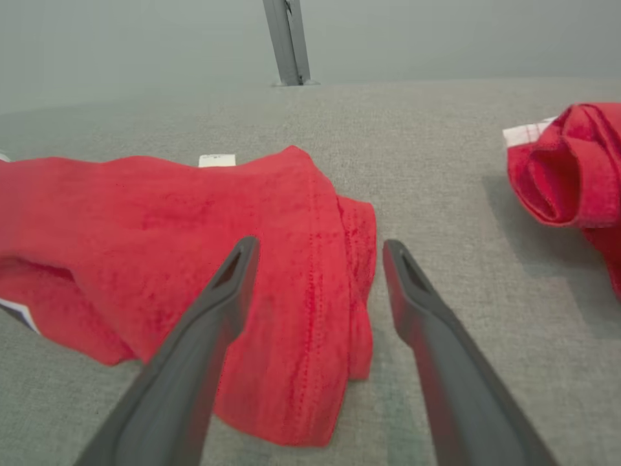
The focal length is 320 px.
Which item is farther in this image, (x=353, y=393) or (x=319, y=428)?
(x=353, y=393)

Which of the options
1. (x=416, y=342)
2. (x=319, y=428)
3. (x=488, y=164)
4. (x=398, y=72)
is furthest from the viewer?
(x=398, y=72)

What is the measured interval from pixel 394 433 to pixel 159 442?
3.88 inches

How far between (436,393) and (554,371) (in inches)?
3.84

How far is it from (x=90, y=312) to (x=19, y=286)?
29 millimetres

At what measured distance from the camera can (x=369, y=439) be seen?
0.120 meters

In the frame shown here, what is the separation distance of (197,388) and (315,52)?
0.641 m

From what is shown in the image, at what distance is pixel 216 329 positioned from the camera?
0.075 m

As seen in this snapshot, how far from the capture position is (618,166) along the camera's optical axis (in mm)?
116

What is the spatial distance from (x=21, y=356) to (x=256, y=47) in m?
0.611

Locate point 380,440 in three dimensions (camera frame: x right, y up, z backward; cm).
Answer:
(2.7, -8.0, -11.9)

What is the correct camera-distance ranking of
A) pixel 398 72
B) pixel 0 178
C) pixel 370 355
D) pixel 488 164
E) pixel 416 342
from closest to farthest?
pixel 416 342, pixel 370 355, pixel 0 178, pixel 488 164, pixel 398 72

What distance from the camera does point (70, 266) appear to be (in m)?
0.116

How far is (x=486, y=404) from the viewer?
0.186ft

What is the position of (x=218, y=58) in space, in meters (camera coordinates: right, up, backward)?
(-0.186, 0.353, -0.636)

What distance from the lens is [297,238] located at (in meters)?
0.147

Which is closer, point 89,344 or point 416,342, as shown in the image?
point 416,342

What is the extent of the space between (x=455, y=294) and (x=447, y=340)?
3.53 inches

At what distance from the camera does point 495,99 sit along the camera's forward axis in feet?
0.885

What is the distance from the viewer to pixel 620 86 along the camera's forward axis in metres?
0.277

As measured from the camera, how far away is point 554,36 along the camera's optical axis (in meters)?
0.472

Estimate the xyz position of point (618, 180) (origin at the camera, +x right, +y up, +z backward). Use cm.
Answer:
(12.1, 2.1, -11.4)

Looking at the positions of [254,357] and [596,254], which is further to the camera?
[596,254]
